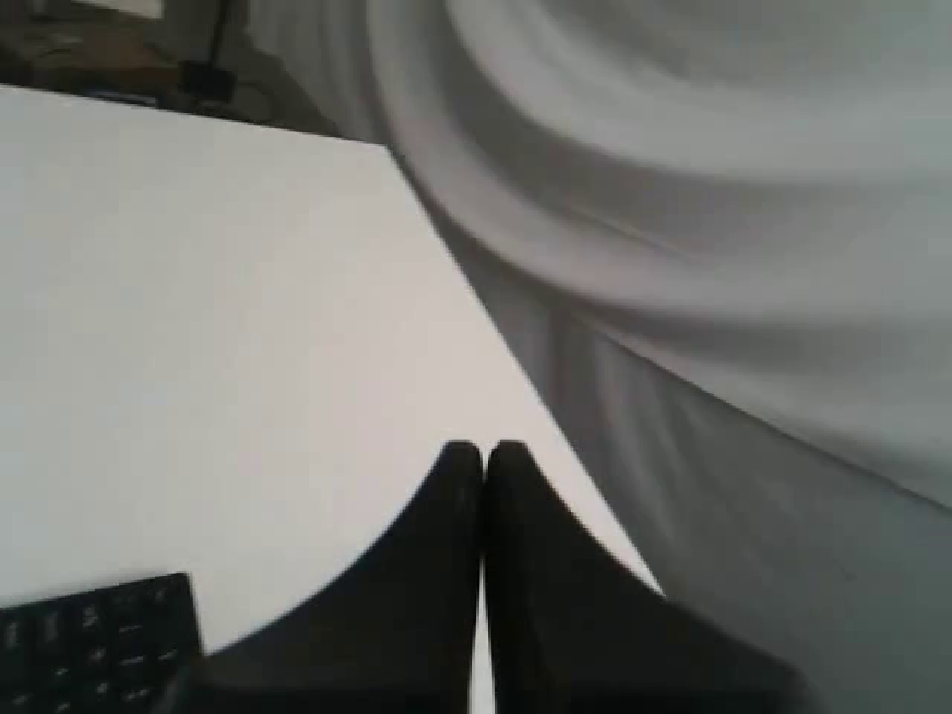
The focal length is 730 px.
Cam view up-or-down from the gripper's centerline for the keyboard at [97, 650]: down
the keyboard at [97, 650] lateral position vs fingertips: left 0.212 m
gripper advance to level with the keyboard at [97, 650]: 0.229 m
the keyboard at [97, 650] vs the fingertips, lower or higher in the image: lower
